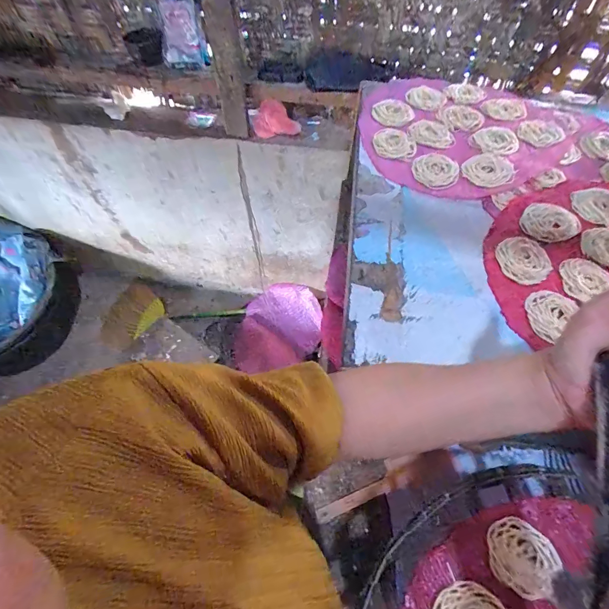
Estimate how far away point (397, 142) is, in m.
0.61
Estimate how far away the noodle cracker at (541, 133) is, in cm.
63.7
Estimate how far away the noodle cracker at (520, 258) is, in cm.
50.0
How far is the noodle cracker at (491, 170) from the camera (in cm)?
58.4
